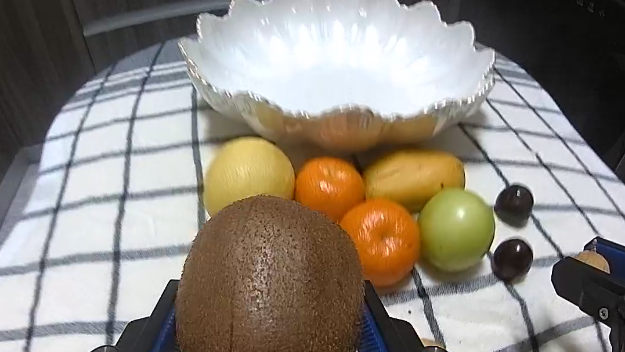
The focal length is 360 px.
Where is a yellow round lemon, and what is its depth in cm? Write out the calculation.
Position in the image: (248, 166)
Edge pixels: (204, 181), (290, 163)
Span in the image = sqrt((290 - 204)^2 + (181 - 163)^2) = 88 px
Real span: about 5.3 cm
Distance from the camera = focal length * real span / span in the image = 360 * 5.3 / 88 = 21.7 cm
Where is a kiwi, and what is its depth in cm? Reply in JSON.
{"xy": [271, 284], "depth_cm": 8.5}
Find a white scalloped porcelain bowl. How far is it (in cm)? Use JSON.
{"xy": [338, 69], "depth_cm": 36.1}
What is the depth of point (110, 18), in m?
0.754
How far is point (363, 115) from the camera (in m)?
0.200
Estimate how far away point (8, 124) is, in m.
0.917
